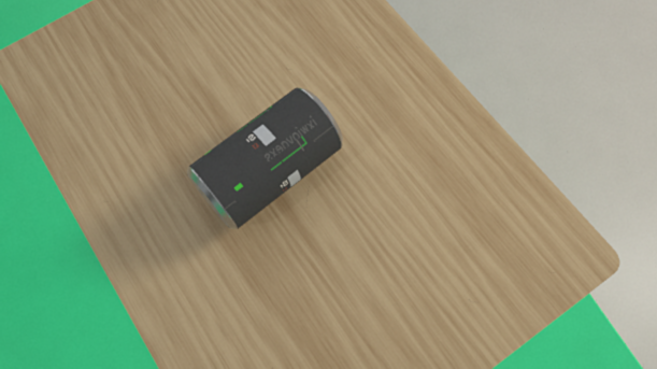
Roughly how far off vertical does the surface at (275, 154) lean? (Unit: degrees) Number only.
61

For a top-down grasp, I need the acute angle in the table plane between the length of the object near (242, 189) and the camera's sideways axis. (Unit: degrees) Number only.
40

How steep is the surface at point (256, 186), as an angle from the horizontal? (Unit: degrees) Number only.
50

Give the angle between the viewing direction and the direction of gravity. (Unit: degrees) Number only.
23

